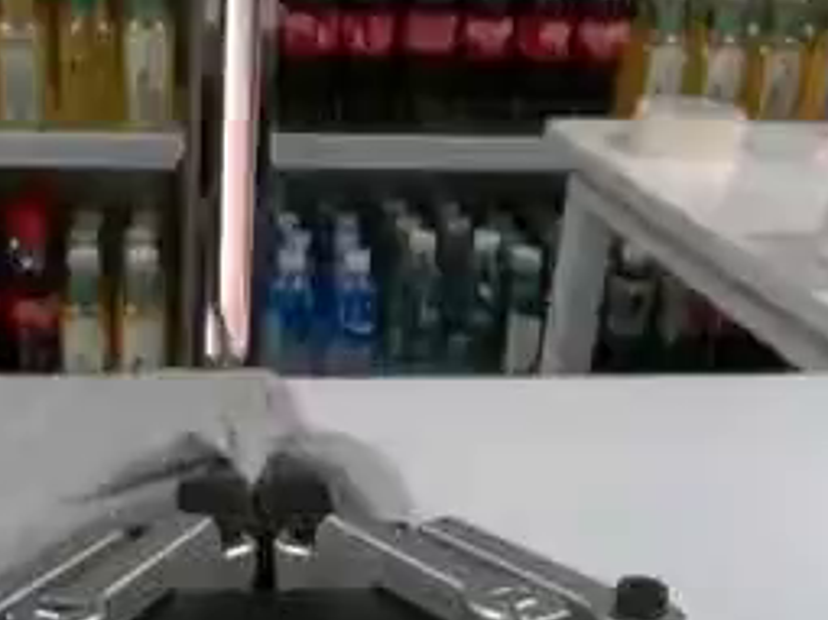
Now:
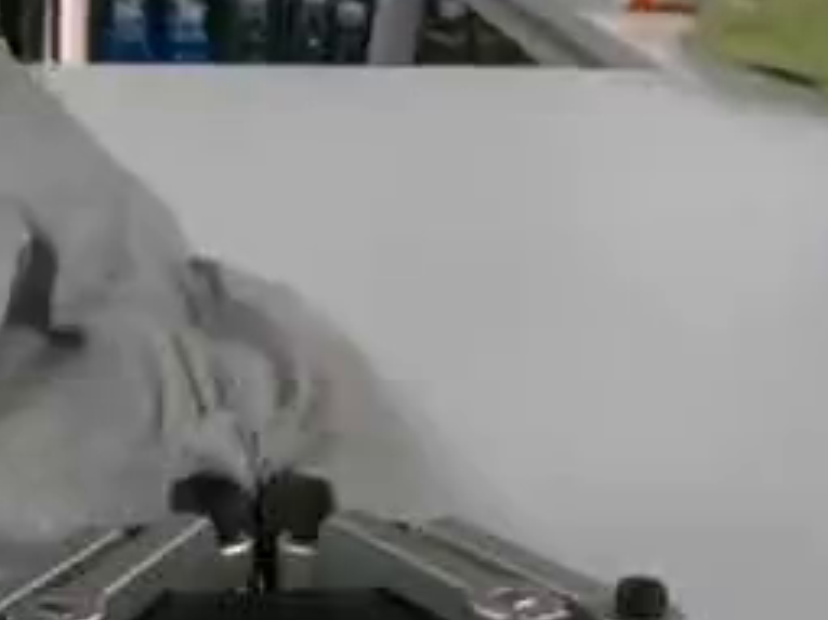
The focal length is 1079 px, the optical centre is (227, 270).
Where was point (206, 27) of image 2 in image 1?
[371, 276]
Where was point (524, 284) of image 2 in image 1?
out of view
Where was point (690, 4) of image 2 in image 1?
out of view
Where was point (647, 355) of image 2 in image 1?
out of view
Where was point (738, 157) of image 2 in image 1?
out of view
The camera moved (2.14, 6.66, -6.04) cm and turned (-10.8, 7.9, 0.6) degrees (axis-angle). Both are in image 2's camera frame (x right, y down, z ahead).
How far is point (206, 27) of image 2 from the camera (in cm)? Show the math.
In image 1: (371, 276)
Lens distortion: small
Without the rotation = (371, 276) rotated by (10.8, -7.9, -0.6) degrees = (221, 70)
Disparity in y = 70 − 27 = 43 px
Pixels from centre = 70 − 270 = -200 px
Depth = (focal length × move down − pixels from centre × move ahead) / disparity = (1079 × 6.66 − (-200) × (-6.04)) / 43 = (7186.14 − 1208) / 43 = 5978.14 / 43 = 139.0 cm
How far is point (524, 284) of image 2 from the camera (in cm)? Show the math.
In image 1: out of view, so can't triangulate
Estimated depth ≈ 44.0 cm
